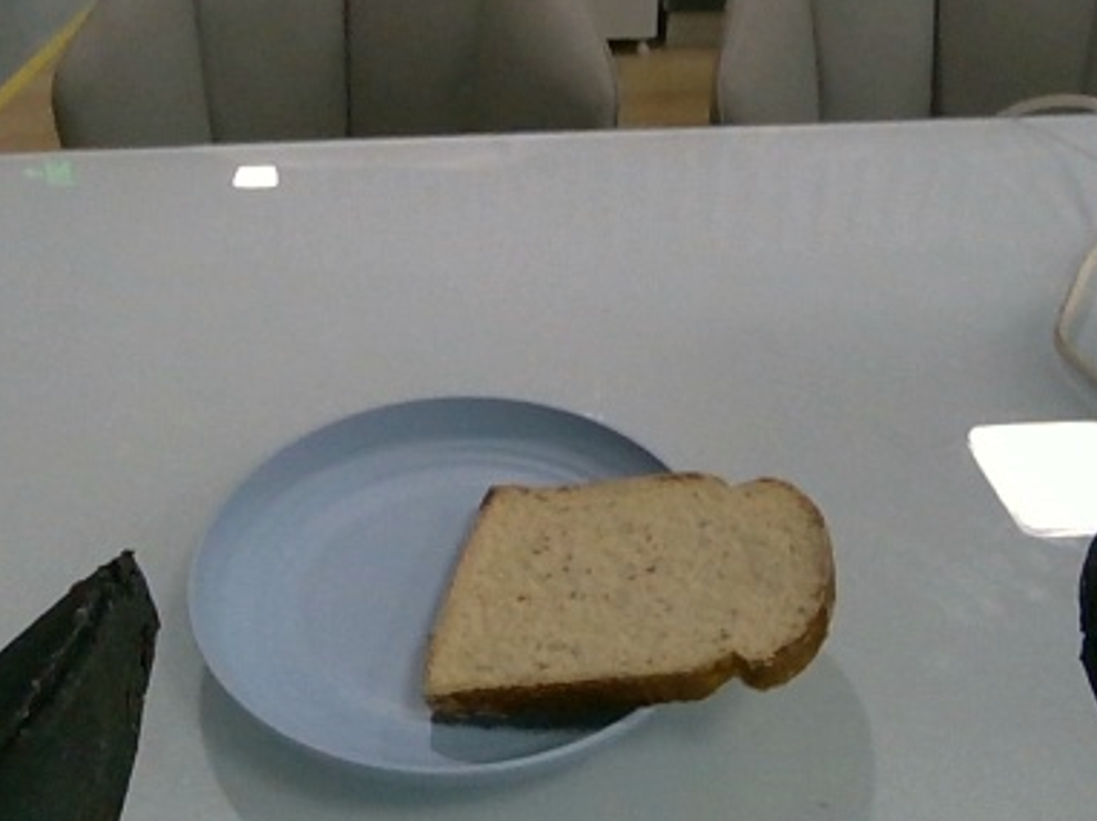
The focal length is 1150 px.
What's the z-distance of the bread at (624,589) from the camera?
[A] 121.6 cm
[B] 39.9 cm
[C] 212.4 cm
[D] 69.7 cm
[B]
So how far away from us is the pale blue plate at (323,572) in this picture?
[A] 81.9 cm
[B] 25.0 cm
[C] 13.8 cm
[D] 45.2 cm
[D]
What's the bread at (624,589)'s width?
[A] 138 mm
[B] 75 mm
[A]
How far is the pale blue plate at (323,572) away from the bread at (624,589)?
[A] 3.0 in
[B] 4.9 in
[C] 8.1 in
[B]
